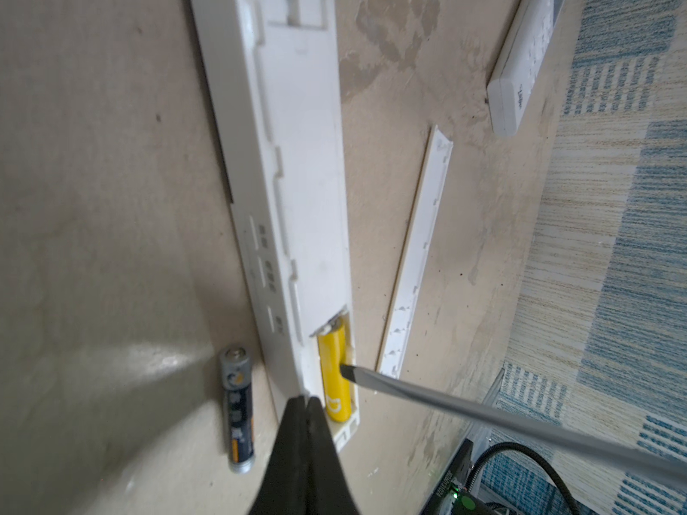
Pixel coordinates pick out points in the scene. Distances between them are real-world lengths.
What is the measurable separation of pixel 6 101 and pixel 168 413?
0.080m

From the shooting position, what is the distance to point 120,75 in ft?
0.181

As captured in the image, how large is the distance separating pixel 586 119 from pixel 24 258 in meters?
0.671

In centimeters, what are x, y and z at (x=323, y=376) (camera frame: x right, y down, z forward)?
(-0.8, 3.9, 10.3)

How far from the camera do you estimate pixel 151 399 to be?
7.6 cm

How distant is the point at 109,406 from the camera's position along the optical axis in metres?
0.067

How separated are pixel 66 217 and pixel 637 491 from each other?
0.810 meters

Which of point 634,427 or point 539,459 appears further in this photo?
point 634,427

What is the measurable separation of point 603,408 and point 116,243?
0.734 m

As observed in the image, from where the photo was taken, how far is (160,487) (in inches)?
3.31

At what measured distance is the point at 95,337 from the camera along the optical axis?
0.203 ft

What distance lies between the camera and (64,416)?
60mm

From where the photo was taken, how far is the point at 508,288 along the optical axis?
0.480 meters

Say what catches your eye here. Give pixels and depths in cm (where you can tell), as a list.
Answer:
- yellow battery (335, 374): 10.3 cm
- screwdriver (487, 410)
- tabletop (41, 223): 5.0 cm
- remote (299, 178): 7.2 cm

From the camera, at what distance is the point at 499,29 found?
0.741ft

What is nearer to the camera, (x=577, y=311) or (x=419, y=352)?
(x=419, y=352)

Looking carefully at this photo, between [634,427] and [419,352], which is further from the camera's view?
[634,427]

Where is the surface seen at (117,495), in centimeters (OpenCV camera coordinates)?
(-6.3, 6.2, 7.4)
